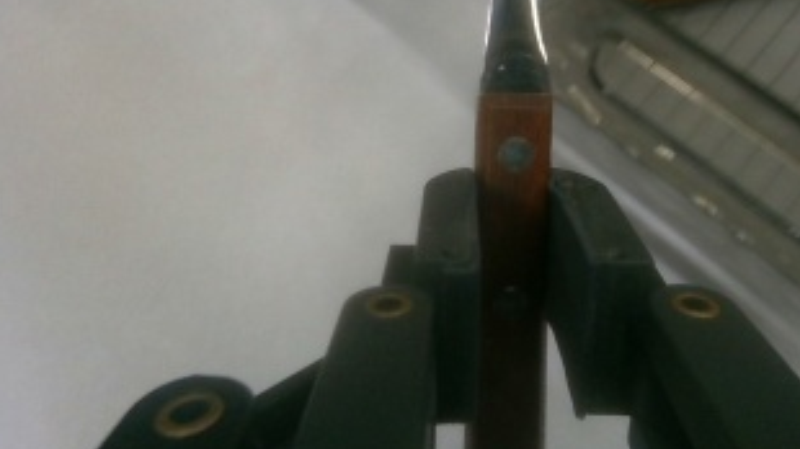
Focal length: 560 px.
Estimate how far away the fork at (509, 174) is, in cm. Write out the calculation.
Physical size ≈ 1.1 cm
Edge pixels: (475, 174), (547, 176)
Size in the image = √((547 − 475)² + (176 − 174)²) = 72 px
Depth = focal length × physical size ÷ size in the image = 560 × 1.1 ÷ 72 = 8.6 cm
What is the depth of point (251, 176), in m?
0.209
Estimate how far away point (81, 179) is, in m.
0.213
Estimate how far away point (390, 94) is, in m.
0.215
